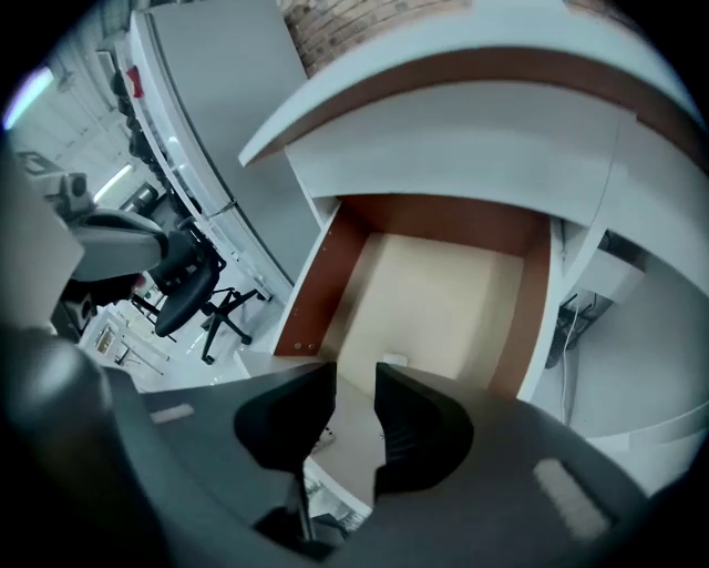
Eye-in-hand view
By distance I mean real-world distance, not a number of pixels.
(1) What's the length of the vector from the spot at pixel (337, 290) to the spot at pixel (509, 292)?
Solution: Measured in 3D, the distance from the spot at pixel (337, 290) to the spot at pixel (509, 292) is 11.1 inches.
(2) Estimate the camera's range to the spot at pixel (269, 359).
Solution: The spot at pixel (269, 359) has a depth from the camera of 8.2 inches.
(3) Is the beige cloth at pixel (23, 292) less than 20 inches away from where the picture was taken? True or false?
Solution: The camera can't see the beige cloth from here.
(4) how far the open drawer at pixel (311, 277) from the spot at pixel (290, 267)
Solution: From the open drawer at pixel (311, 277) to the spot at pixel (290, 267) it is 17.9 inches.
